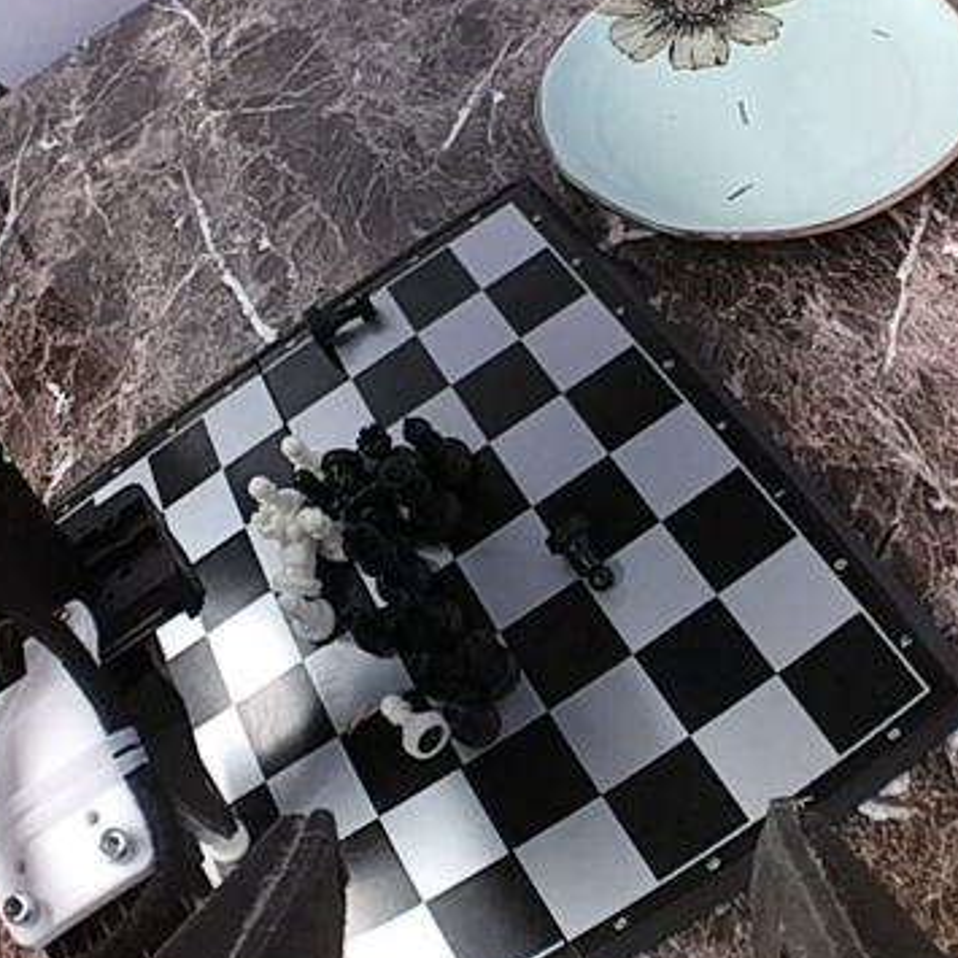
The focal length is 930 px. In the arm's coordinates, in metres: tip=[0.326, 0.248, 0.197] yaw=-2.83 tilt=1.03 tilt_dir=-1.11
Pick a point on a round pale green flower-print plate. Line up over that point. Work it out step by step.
Round pale green flower-print plate: at (759, 93)
Going straight down, the gripper lands at: (697, 890)
Gap right in the picture: about 0.056 m
Gap up in the picture: about 0.318 m
Picture right, in the arm's axes = (cos(yaw), sin(yaw)) = (cos(-2.83), sin(-2.83)) = (-0.952, -0.307)
Picture up, in the arm's axes = (-sin(yaw), cos(yaw)) = (0.307, -0.952)
Move = gap right * picture right + gap up * picture up = 0.056 * (-0.952, -0.307) + 0.318 * (0.307, -0.952) = (0.044, -0.320) m
Target = tip + move = (0.326, 0.248) + (0.044, -0.320) = (0.370, -0.072) m
Distance to move = sqrt(0.044^2 + (-0.320)^2) = 0.323 m
Lined up to begin with (within 0.02 m)? 0.323 >= 0.02, so no
